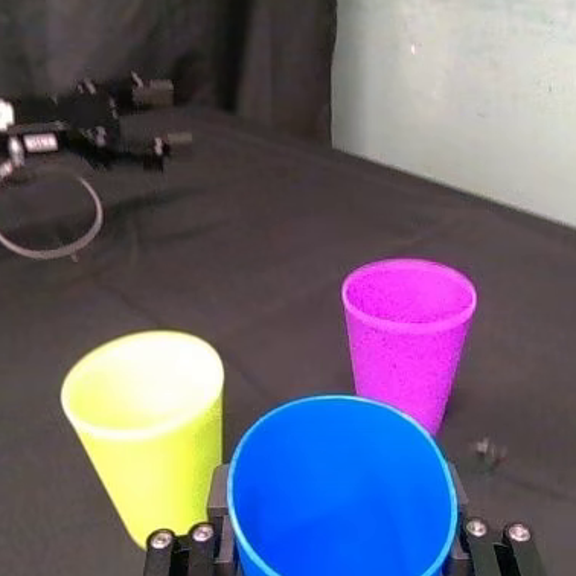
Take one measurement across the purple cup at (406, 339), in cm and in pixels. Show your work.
Physical size ~ 5.7 cm
Opposite edges: (344, 321), (461, 356)
Size in the image = sqrt((461 - 344)**2 + (356 - 321)**2) = 122 px
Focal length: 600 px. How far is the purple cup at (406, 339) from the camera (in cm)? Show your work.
Distance = focal length * physical size / size in the image = 600 * 5.7 / 122 = 28.0 cm
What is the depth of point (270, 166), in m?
0.691
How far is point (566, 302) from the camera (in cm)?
42.3
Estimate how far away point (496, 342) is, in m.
0.388
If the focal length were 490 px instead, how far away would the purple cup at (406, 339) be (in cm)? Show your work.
Distance = focal length * physical size / size in the image = 490 * 5.7 / 122 = 22.9 cm
